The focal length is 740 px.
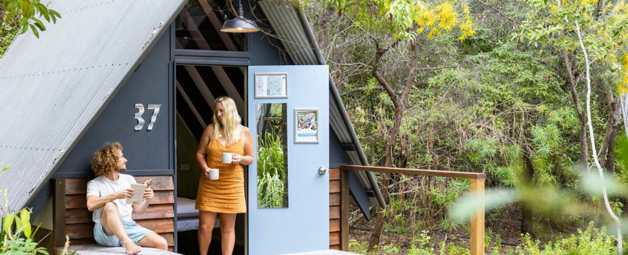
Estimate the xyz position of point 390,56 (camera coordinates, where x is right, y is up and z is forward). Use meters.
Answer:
(1.17, 1.07, 11.23)

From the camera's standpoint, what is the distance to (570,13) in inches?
279

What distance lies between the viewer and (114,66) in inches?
234

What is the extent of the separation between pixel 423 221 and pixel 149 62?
20.4ft

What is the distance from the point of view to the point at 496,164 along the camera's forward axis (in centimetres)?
1079

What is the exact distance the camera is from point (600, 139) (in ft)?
38.0

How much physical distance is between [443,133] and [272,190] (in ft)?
14.9

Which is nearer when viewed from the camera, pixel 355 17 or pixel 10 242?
pixel 10 242

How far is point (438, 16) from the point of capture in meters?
9.81

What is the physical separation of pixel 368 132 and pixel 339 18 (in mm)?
1775

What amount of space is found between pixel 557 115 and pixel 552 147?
567mm

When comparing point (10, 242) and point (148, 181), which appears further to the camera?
point (148, 181)

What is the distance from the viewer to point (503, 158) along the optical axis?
10.8 meters

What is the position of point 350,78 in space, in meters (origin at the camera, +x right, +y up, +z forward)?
(0.58, 0.78, 11.76)

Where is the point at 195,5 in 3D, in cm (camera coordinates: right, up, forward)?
(-103, 106, 657)

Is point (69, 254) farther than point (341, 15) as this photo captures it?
No

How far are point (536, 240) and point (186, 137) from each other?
5582 millimetres

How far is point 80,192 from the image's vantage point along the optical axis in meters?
6.04

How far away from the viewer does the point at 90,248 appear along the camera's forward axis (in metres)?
5.69

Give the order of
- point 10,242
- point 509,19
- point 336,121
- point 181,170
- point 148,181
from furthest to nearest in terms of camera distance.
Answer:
point 509,19 > point 181,170 > point 336,121 > point 148,181 > point 10,242

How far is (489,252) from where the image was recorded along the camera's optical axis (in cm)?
1086

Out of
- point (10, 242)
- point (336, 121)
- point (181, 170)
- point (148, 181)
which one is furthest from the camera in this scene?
point (181, 170)

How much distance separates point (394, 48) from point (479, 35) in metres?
1.58
